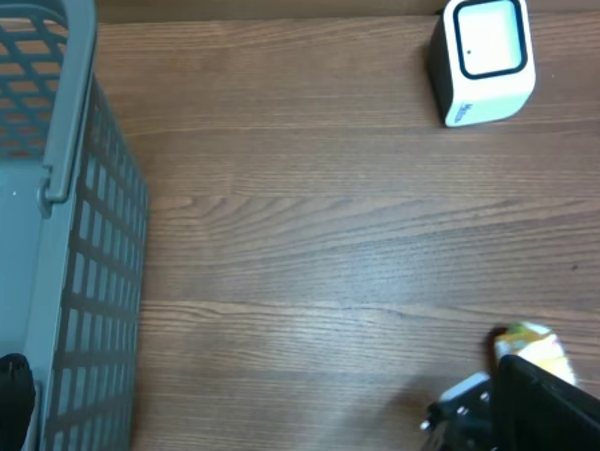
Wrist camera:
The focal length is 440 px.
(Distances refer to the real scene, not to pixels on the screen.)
[INFO] Euclidean distance the spot at [131, 423] to the spot at [381, 328]: 11 inches
[INFO] the spot at [508, 204] depth from viewpoint: 20 inches
[INFO] far object the spot at [389, 157] vs the spot at [131, 423]: the spot at [389, 157]
